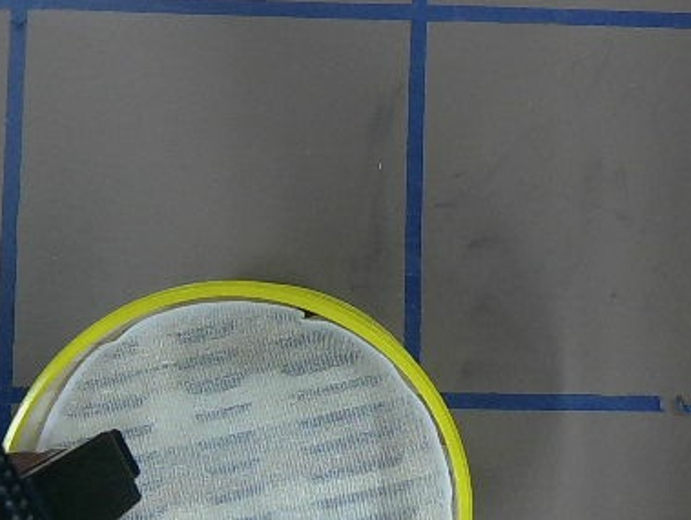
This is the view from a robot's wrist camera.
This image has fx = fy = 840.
Query: Say whether the point at (237, 354) is located less than 90 centimeters from the camera that shot this.
1: No 2: Yes
Result: 2
Query: How much farther into the scene does the point at (51, 424) lie than the point at (79, 508)?
1: 4.5 centimeters 2: 15.7 centimeters 3: 8.4 centimeters 4: 2.4 centimeters
Result: 2
Query: For this image, determine the depth of the point at (677, 411).
1: 50.7 centimeters 2: 96.1 centimeters
Result: 1
Query: Please report the distance between the lens and the point at (460, 227).
1: 89.3 centimeters 2: 52.0 centimeters
Result: 2
Query: Range to the point at (210, 373)?
1: 14.2 centimeters 2: 43.5 centimeters 3: 24.8 centimeters 4: 76.1 centimeters
Result: 2
Query: Find the depth of the point at (247, 416).
1: 43.4 centimeters 2: 80.3 centimeters 3: 23.4 centimeters
Result: 1
Query: Estimate the distance that separates the point at (210, 373) and the point at (79, 508).
1: 27.8 centimeters 2: 16.2 centimeters
Result: 2
